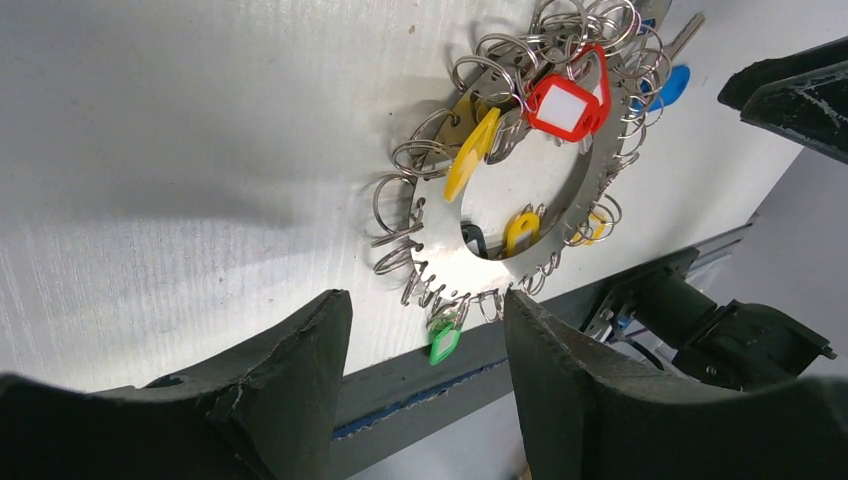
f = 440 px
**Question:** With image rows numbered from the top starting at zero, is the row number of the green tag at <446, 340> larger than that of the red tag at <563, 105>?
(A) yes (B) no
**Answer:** A

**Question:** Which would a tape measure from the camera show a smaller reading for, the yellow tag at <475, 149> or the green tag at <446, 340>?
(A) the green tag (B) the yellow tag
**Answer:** B

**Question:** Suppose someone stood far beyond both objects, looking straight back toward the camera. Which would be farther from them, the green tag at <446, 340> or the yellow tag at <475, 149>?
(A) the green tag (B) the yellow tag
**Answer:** B

